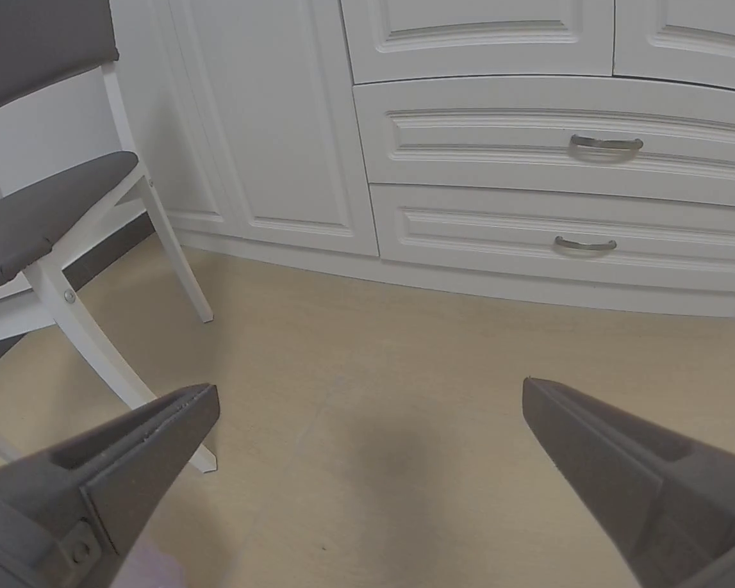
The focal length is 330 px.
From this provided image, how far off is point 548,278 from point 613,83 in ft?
1.22

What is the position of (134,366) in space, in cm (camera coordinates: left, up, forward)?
(52.7, -18.7, 67.2)

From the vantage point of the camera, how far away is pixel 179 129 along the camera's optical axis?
683 millimetres

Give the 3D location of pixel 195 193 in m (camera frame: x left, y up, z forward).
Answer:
(0.478, 0.260, 0.821)

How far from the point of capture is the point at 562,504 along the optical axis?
387 millimetres

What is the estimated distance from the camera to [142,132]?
739mm

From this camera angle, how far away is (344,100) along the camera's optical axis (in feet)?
1.63

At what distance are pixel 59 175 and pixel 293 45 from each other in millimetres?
451

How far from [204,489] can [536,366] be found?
582mm

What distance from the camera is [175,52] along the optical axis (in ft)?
1.75

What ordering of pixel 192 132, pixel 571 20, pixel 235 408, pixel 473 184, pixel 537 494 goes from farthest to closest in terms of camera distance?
pixel 192 132
pixel 235 408
pixel 473 184
pixel 537 494
pixel 571 20

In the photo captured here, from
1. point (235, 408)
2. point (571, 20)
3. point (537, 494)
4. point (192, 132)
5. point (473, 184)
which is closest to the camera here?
point (571, 20)

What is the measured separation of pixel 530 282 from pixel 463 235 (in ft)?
0.57

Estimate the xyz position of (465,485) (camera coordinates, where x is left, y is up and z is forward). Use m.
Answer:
(-0.135, -0.272, 0.439)

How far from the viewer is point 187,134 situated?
0.68 meters

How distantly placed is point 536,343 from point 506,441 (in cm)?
20.2

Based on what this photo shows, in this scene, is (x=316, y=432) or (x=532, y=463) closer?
(x=532, y=463)

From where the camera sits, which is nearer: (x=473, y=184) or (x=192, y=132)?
(x=473, y=184)

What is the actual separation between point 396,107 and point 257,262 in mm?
615

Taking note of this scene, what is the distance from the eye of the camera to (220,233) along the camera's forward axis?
0.89m

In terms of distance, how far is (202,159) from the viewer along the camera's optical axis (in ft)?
2.36

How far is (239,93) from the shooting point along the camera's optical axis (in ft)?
1.83

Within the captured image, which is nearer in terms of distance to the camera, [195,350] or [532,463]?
[532,463]
